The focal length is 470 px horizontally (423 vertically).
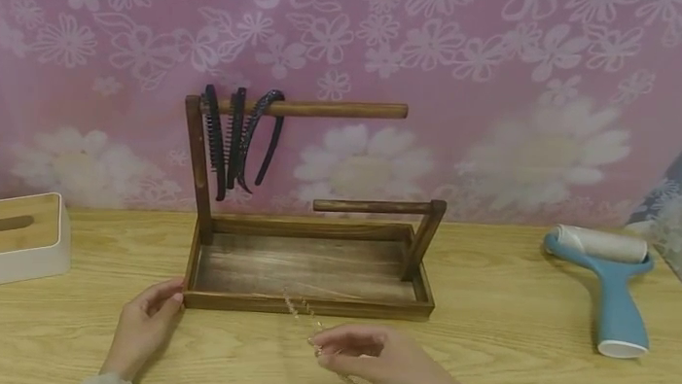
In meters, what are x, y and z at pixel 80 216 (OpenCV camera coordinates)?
(-0.396, 0.039, 0.656)

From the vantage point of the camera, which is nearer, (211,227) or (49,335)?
(49,335)

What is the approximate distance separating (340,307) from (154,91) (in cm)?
36.6

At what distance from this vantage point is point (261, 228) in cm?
65.9

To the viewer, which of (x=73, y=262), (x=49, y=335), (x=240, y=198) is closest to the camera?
(x=49, y=335)

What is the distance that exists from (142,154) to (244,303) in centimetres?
26.6

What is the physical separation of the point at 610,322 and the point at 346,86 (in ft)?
1.376

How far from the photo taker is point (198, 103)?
0.484 metres

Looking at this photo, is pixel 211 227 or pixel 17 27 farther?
pixel 211 227

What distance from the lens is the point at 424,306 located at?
0.589m

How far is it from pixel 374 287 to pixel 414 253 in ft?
0.235

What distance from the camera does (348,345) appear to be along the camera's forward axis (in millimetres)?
427

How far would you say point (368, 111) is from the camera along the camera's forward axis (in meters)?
0.516

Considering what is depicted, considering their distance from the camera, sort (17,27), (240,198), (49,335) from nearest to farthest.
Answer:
(17,27) < (49,335) < (240,198)

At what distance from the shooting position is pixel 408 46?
0.531 metres

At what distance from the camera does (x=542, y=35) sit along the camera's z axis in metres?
0.549

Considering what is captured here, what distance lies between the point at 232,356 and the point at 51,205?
33.8cm

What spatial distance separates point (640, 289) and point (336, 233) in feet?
1.294

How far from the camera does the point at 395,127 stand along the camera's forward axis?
0.614 m

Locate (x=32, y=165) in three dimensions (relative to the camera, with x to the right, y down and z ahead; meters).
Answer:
(-0.435, -0.046, 0.601)

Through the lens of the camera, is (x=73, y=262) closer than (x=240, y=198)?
Yes

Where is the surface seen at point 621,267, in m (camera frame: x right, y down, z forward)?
(0.338, 0.106, 0.655)

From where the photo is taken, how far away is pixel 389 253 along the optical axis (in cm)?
68.2
